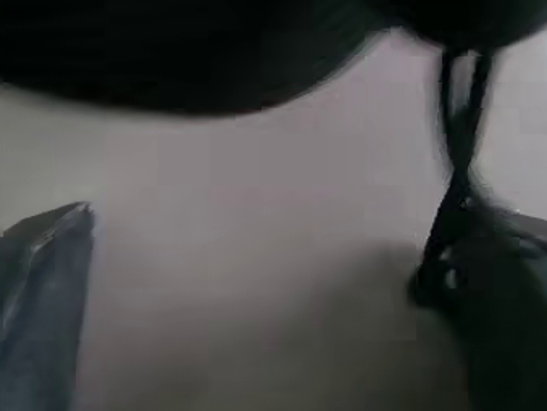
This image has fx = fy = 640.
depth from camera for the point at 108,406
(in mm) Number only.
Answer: 87
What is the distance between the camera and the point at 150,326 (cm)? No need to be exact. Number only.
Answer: 9
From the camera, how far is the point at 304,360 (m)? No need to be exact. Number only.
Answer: 0.10
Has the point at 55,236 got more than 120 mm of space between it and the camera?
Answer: no
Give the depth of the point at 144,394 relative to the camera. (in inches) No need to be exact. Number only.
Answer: 3
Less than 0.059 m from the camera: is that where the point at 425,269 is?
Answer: no
